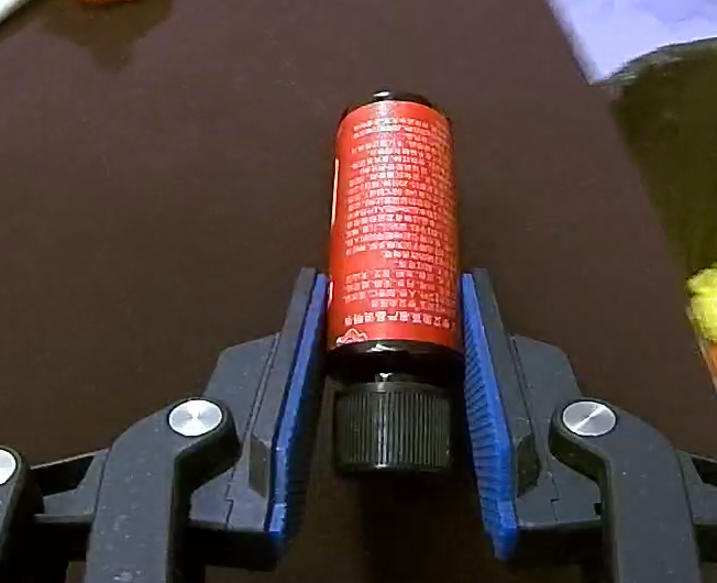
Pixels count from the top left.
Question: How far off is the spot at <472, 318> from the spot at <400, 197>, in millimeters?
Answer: 26 millimeters

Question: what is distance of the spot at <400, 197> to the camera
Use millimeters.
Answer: 119 millimeters

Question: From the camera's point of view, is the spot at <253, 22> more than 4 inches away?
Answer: yes

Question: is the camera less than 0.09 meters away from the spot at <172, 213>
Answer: no

